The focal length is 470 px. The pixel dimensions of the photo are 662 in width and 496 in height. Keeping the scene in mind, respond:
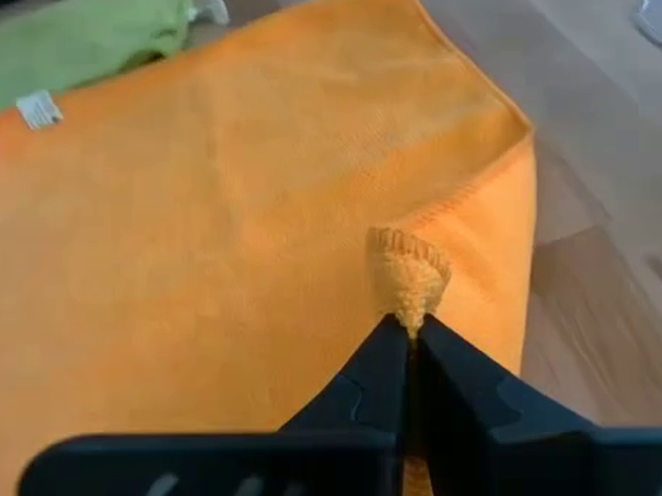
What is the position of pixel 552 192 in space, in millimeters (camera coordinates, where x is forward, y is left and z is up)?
(202, -98, 24)

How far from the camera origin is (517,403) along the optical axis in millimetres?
63

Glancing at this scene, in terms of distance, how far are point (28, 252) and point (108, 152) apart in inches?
3.02

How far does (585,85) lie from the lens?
233mm

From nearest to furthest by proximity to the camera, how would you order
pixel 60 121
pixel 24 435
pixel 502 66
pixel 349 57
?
pixel 24 435 < pixel 502 66 < pixel 349 57 < pixel 60 121

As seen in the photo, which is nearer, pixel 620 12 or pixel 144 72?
pixel 620 12

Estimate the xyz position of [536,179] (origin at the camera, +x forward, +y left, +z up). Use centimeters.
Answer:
(20.7, -9.3, 3.1)

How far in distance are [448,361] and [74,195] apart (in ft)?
0.900

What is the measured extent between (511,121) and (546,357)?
0.406 feet

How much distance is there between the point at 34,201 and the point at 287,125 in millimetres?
160

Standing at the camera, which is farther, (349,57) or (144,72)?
(144,72)

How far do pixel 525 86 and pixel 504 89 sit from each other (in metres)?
0.011

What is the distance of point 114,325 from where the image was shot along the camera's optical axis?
22.4 cm

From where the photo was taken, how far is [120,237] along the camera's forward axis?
257 millimetres

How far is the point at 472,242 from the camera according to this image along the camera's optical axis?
0.159 m

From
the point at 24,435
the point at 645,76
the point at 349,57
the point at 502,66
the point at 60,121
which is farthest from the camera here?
the point at 60,121

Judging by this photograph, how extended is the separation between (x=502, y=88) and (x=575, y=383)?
161mm

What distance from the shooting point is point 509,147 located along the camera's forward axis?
218mm

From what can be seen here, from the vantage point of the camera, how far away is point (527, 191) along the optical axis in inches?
7.61

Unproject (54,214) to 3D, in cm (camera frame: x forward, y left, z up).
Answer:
(28.3, 15.8, 1.9)

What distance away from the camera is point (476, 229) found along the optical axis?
0.164 metres

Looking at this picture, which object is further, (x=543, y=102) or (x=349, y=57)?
(x=349, y=57)

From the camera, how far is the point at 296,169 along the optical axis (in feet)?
0.825
